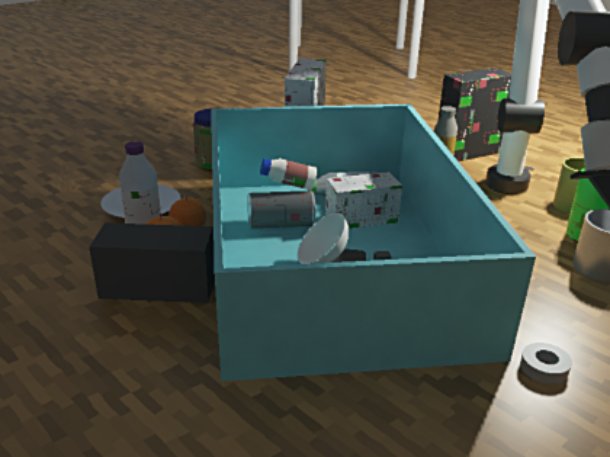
In this picture, how far from the camera is the can seen at (281, 209)?
Roughly 1.18 m.
In this picture, how far from the camera is the box seen at (475, 109)?
Roughly 1.47 m.
In this picture, how far from the camera is the bottle seen at (289, 173)?
Roughly 1.19 m.
In this picture, how far from the camera is the point at (416, 302)?
Roughly 0.83 m.
